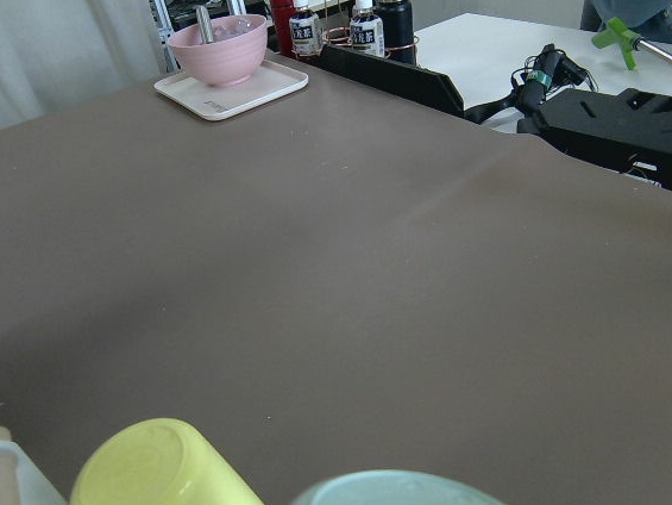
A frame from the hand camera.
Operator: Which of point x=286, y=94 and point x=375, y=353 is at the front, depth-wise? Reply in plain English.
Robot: Between point x=286, y=94 and point x=375, y=353, the one more in the foreground is point x=375, y=353.
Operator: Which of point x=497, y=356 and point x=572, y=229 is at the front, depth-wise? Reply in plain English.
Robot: Between point x=497, y=356 and point x=572, y=229, the one more in the foreground is point x=497, y=356.
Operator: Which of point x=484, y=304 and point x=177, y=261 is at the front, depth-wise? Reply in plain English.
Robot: Between point x=484, y=304 and point x=177, y=261, the one more in the foreground is point x=484, y=304.
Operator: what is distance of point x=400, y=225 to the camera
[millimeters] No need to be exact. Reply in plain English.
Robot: Relative to the camera, point x=400, y=225 sits at a depth of 618 mm.
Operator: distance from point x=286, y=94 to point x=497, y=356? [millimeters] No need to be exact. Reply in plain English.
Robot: Measured point to point, point x=286, y=94 and point x=497, y=356 are 716 mm apart.
